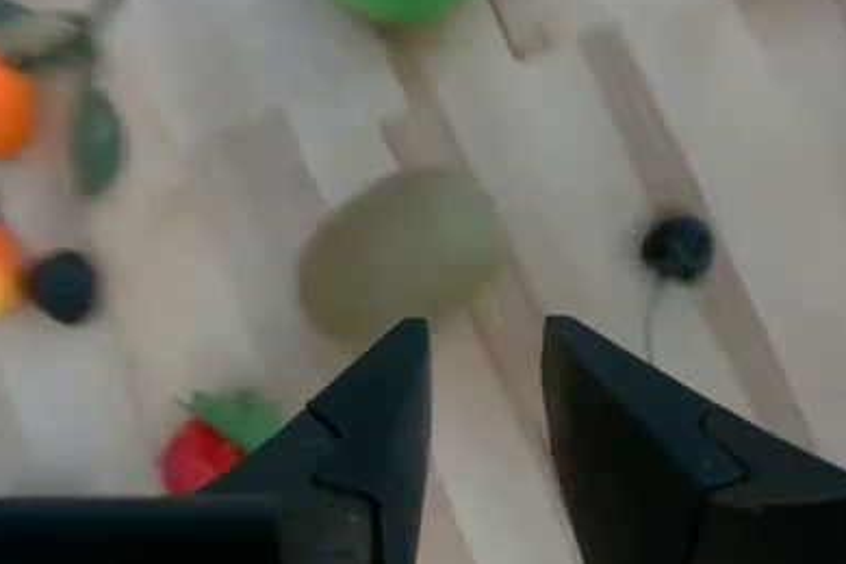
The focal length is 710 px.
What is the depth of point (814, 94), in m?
0.267
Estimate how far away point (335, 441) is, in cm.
6.8
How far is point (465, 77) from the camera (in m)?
0.268
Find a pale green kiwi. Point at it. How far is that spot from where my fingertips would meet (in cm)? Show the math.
Where the fingertips would meet: at (504, 356), depth ≈ 10.9 cm
Pale green kiwi: at (406, 252), depth ≈ 21.7 cm
Forward = object depth - fingertip depth = 21.7 - 10.9 = 10.8 cm
Right of the fingertips ≈ -1.9 cm
Down from the fingertips ≈ -1.3 cm
Distance = sqrt(forward^2 + right^2 + down^2) = sqrt(10.8^2 + (-1.9)^2 + (-1.3)^2) = 11.0 cm
